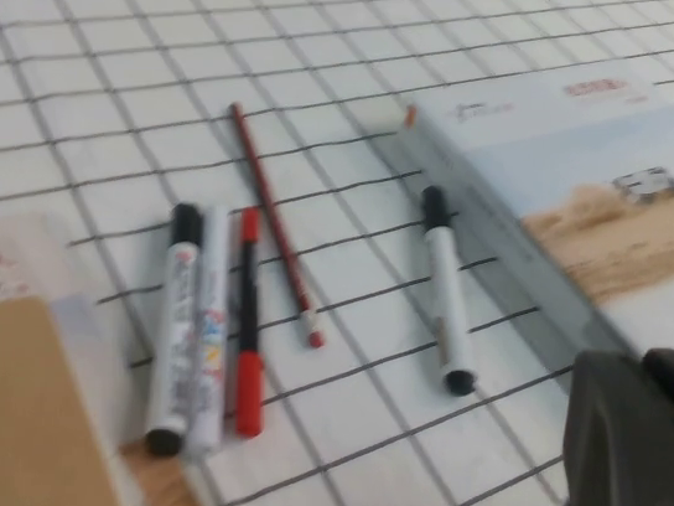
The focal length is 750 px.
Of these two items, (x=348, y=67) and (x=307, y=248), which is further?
(x=348, y=67)

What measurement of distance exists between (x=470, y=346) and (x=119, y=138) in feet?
0.77

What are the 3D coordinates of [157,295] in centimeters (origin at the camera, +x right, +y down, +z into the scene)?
(-8.8, 2.1, 37.3)

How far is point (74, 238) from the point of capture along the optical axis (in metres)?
0.39

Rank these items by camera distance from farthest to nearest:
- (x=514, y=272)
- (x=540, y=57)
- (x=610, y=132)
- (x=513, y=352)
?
(x=540, y=57) > (x=610, y=132) > (x=514, y=272) > (x=513, y=352)

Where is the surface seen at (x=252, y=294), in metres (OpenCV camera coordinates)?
(-0.043, 0.021, 0.376)

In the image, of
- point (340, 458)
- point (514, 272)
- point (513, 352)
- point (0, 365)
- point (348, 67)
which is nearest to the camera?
point (0, 365)

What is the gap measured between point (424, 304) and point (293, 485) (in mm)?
129

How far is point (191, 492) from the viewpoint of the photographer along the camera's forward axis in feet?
1.01

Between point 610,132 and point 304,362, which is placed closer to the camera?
point 304,362

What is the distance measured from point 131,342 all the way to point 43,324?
0.172 ft

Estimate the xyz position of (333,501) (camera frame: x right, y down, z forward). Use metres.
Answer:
(-0.001, 0.106, 0.322)

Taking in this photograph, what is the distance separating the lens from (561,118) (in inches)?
19.75

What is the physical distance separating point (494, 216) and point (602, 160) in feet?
0.31

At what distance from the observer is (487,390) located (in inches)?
14.89

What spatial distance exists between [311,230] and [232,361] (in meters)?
0.10

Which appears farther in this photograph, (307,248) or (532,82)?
(532,82)

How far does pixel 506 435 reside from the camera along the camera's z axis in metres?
0.36

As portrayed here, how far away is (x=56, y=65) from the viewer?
47.7 cm

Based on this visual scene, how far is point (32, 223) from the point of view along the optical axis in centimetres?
38.2

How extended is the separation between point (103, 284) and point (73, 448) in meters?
0.11

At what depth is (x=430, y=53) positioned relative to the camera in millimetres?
587

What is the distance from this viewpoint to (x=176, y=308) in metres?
0.35
